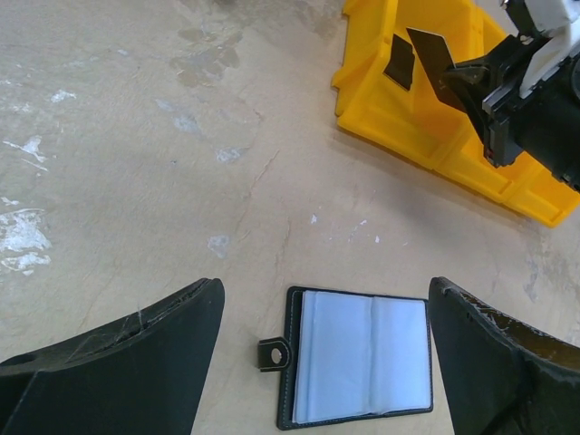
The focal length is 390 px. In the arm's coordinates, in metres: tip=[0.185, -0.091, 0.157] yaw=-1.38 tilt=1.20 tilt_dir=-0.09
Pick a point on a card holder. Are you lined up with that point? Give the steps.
Card holder: at (273, 349)
Spot straight below the gripper: (204, 306)
Error right in the picture ~ 0.041 m
Error up in the picture ~ -0.027 m
Picture right, in the arm's axes = (cos(yaw), sin(yaw)) = (cos(-1.38), sin(-1.38)) = (0.190, -0.982)
Picture up, in the arm's axes = (-sin(yaw), cos(yaw)) = (0.982, 0.190)
Move = error right * picture right + error up * picture up = 0.041 * (0.190, -0.982) + (-0.027) * (0.982, 0.190) = (-0.019, -0.045) m
Target = tip + move = (0.185, -0.091) + (-0.019, -0.045) = (0.166, -0.136) m
Distance to move = sqrt((-0.019)**2 + (-0.045)**2) = 0.049 m
Lined up (within 0.02 m)? 0.049 >= 0.02, so no
